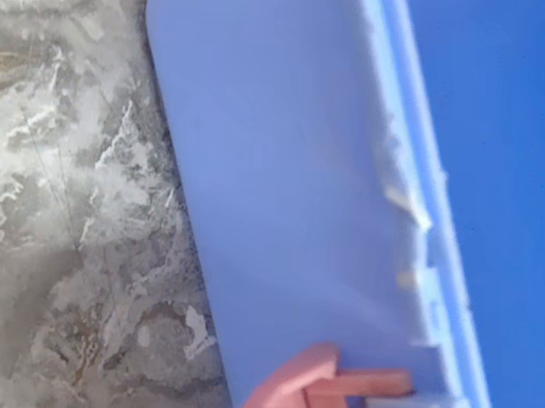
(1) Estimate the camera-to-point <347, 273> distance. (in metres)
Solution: 0.114 m
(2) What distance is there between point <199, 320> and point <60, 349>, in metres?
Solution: 0.045 m
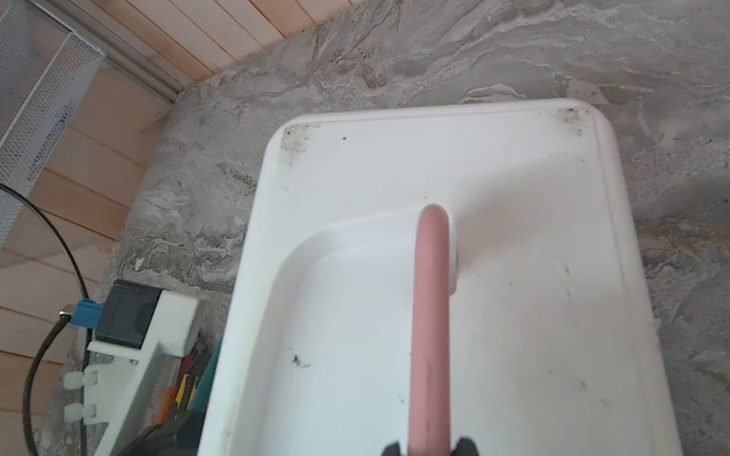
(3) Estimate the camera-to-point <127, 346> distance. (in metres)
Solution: 0.256 m
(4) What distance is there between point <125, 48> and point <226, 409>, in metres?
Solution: 0.839 m
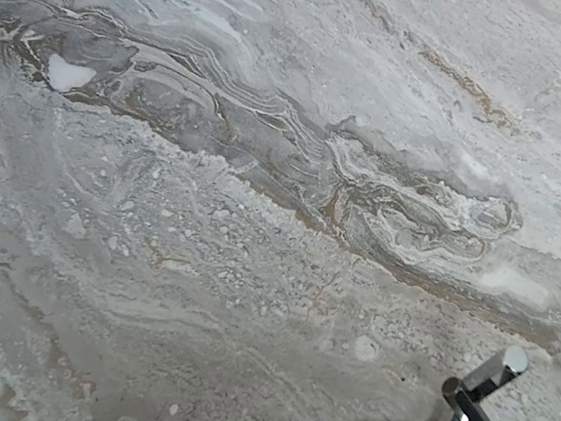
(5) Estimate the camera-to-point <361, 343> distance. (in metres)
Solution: 0.239 m
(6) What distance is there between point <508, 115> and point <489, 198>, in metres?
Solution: 0.060 m
